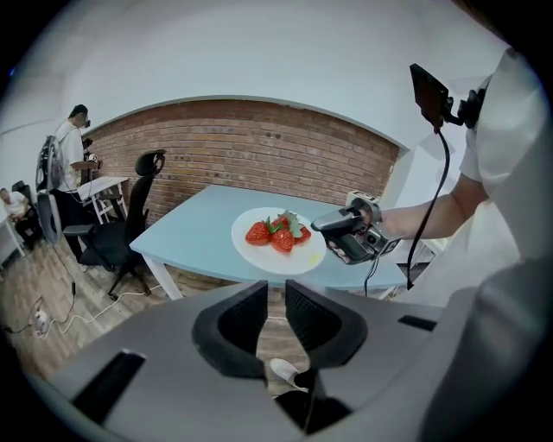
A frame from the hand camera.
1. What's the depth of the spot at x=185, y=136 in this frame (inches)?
33.1 in or so.
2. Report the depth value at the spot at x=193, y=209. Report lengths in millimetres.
Somewhere near 658 mm.
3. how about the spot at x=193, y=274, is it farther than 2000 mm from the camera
No
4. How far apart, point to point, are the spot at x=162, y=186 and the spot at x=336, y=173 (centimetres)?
Straight line: 160.5 cm.
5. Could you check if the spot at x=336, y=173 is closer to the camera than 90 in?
Yes
